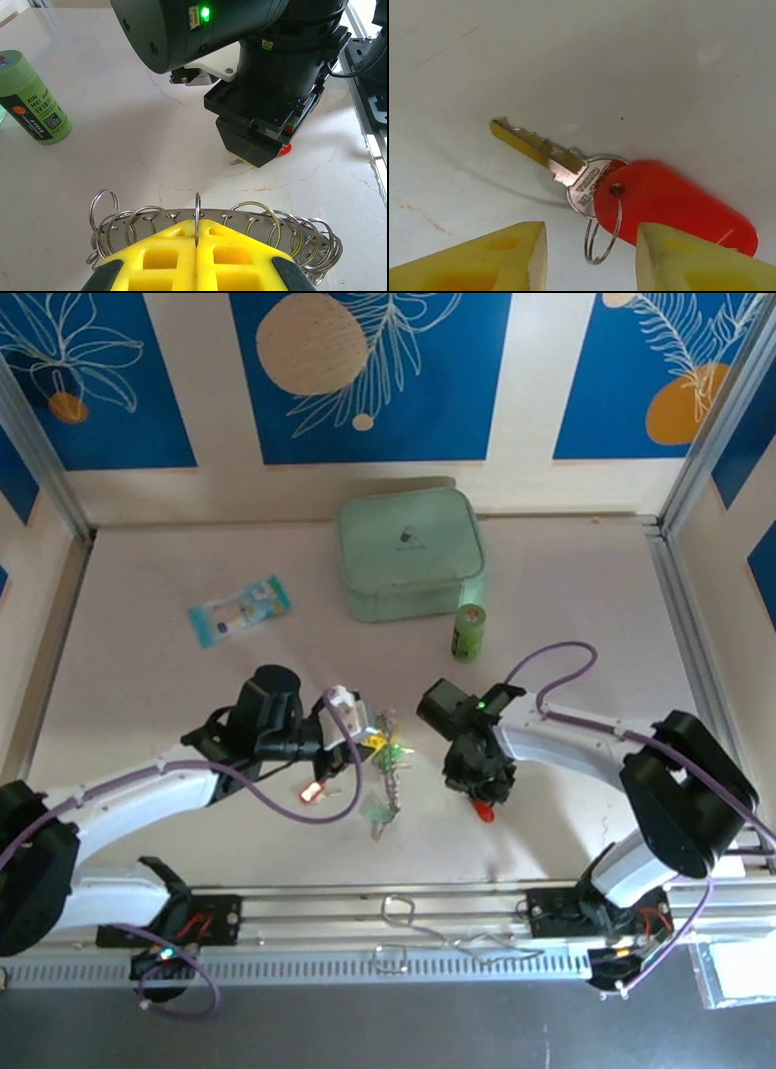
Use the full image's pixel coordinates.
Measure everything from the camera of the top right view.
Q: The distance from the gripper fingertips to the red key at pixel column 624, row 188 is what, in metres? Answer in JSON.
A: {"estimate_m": 0.016}
